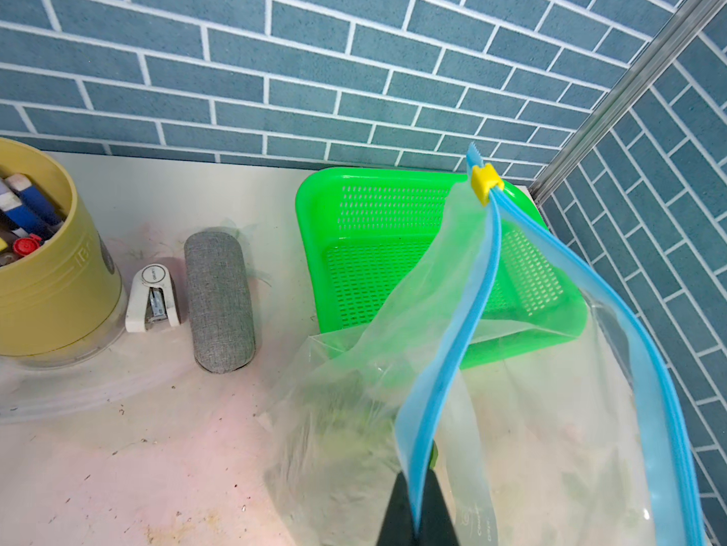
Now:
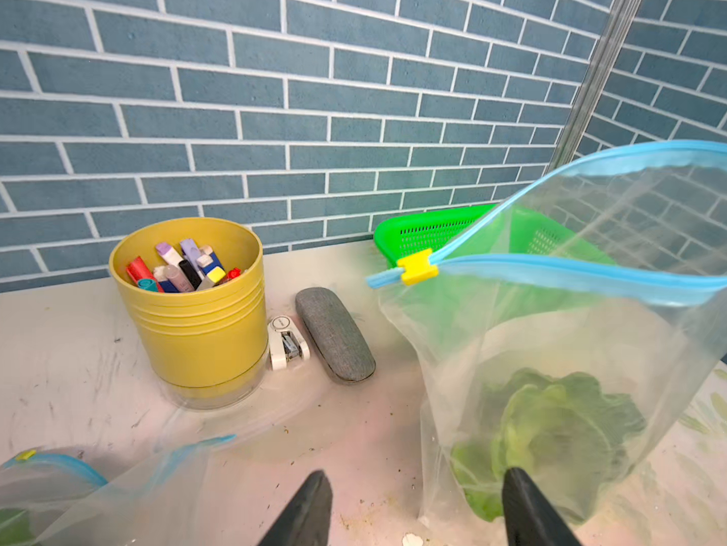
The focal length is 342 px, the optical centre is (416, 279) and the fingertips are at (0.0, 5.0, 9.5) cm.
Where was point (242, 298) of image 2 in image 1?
[44, 277]
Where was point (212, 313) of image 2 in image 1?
out of view
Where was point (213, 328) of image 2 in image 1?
[1, 312]
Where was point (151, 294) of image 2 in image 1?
out of view
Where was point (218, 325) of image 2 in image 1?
[8, 309]
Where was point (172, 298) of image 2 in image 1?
out of view
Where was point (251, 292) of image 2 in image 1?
[60, 267]
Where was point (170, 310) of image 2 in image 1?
out of view
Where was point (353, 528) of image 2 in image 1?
[156, 543]
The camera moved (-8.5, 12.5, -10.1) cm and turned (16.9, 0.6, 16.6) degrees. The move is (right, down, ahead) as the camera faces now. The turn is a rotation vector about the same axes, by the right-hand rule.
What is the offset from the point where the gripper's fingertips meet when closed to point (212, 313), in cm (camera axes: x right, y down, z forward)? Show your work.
Same point in image 1: out of view, so can't triangulate
Depth ≈ 28.8 cm
Right of the camera ≈ -17.1 cm
Down from the camera ≈ 2.6 cm
From the fingertips = (right, down, depth) - fingertips = (-17.1, 2.6, 28.8) - (0.0, 5.0, 9.5) = (-17.1, -2.4, 19.3) cm
Between the fingers? no
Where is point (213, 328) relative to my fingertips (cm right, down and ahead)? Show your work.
Same point in image 1: (1, 312)
Lens distortion: small
With the camera's turn undone = (1, 312) rotated by (-16.9, -0.6, -16.6) degrees = (-20, 562)
Shift in y = 562 - 328 = 234 px
Pixels from centre = 562 - 279 = 283 px
Depth = (focal length × move down - pixels from centre × move ahead) / shift = (342 × 12.5 - 283 × (-10.1)) / 234 = (4275 - (-2858.3)) / 234 = 7133.3 / 234 = 30.5 cm
Right of the camera ≈ -18.0 cm
Down from the camera ≈ 4.0 cm
From the fingertips = (right, down, depth) - fingertips = (-18.0, 4.0, 30.5) - (0.0, 5.0, 9.5) = (-18.0, -1.0, 21.0) cm
Between the fingers? no
